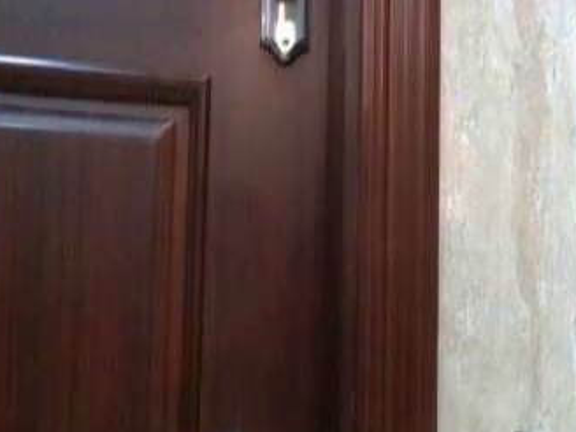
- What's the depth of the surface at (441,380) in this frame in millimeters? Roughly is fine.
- Approx. 447 mm.
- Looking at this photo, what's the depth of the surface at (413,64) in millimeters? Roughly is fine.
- Approx. 452 mm.
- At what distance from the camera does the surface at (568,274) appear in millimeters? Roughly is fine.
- Approx. 461 mm.
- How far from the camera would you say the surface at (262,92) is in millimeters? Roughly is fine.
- Approx. 555 mm.
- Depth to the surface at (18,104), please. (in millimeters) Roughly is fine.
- Approx. 535 mm.
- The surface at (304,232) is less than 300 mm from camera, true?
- No.
